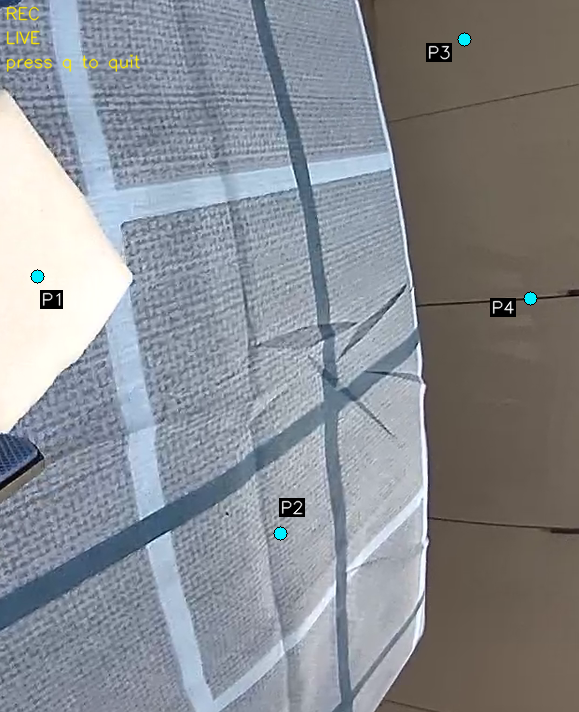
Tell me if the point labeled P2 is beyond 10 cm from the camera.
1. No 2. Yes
2
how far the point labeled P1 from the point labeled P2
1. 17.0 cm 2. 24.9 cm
1
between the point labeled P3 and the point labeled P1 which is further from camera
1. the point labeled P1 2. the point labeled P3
2
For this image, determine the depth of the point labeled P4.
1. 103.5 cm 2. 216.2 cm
1
